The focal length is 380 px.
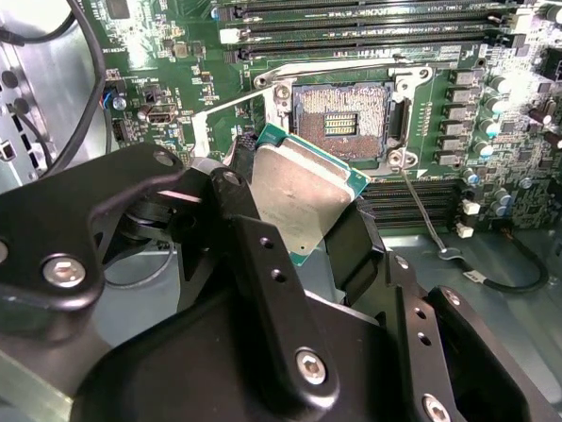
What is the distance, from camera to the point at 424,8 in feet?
0.64

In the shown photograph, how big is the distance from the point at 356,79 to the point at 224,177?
13.3 cm

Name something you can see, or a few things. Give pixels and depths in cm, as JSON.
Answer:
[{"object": "thin lever", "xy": [423, 211], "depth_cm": 26.9}, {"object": "cpu", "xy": [296, 191], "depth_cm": 14.7}]

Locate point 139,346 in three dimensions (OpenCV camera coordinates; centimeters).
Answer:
(-2.4, 2.3, 6.2)

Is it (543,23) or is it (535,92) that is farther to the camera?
(535,92)

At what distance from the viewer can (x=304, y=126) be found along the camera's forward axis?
23.1 centimetres

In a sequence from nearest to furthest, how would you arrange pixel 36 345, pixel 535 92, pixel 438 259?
pixel 36 345, pixel 535 92, pixel 438 259

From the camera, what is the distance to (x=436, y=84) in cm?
22.0

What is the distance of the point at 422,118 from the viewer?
0.23 m

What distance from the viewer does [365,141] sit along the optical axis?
23.7 cm

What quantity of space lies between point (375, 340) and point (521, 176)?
0.22 meters

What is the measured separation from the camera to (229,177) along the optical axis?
0.392 feet

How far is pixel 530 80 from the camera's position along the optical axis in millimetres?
221

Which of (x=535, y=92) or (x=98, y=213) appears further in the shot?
(x=535, y=92)

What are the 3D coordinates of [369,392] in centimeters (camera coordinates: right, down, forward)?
(1.8, 3.7, 7.6)

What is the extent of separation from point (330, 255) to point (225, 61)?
12.9 cm

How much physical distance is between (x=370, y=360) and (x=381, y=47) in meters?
0.18

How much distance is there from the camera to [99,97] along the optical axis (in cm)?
19.8
